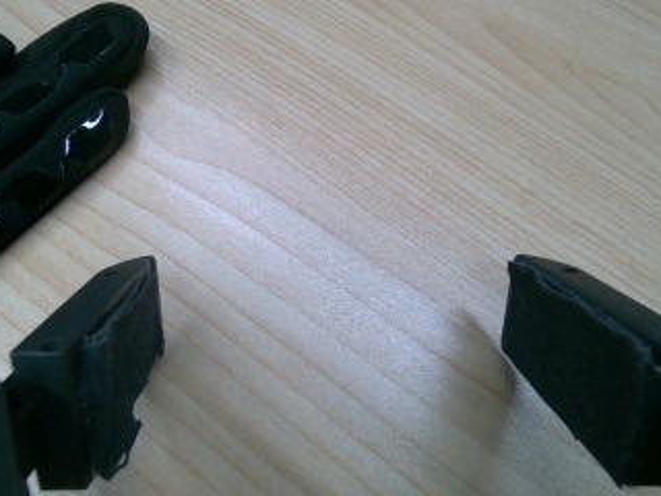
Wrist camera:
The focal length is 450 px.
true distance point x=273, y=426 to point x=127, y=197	7.1 cm
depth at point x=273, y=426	9.7 cm
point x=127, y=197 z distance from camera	11.7 cm
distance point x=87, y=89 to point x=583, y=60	16.5 cm
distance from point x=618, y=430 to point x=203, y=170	10.7 cm
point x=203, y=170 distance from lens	12.4 cm
